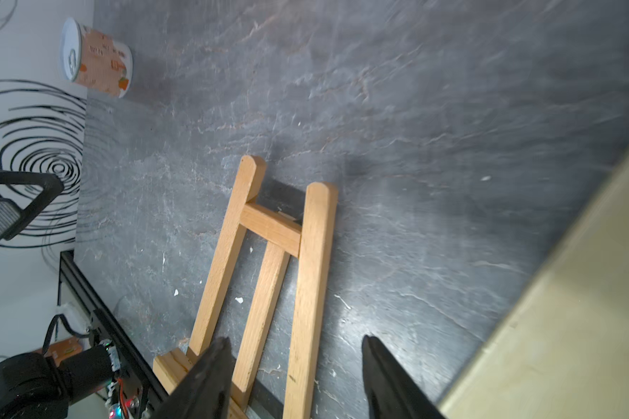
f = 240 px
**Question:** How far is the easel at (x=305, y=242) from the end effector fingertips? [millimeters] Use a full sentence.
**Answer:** The easel at (x=305, y=242) is located 82 millimeters from the end effector's fingertips.

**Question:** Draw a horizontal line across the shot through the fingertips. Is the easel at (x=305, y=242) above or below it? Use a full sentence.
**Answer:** The easel at (x=305, y=242) appears above the fingertips in the shot.

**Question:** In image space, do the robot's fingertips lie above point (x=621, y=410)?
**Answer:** Yes.

